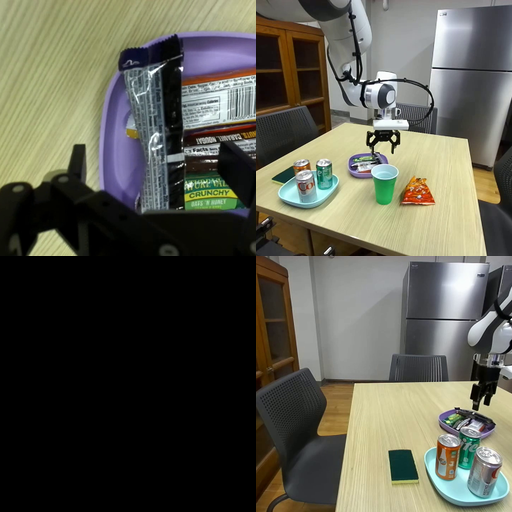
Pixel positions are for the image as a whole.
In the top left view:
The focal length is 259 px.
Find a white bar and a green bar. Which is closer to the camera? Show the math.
White bar: at (233, 100), depth ≈ 20.1 cm
Green bar: at (208, 193), depth ≈ 23.1 cm
Compare the depths: 20.1 < 23.1
Closer to the camera: white bar
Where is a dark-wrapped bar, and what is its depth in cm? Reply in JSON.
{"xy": [158, 124], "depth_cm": 19.0}
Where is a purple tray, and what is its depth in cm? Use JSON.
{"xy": [230, 53], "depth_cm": 21.5}
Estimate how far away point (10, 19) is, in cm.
20.2
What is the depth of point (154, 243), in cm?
7.1
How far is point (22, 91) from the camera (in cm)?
22.1
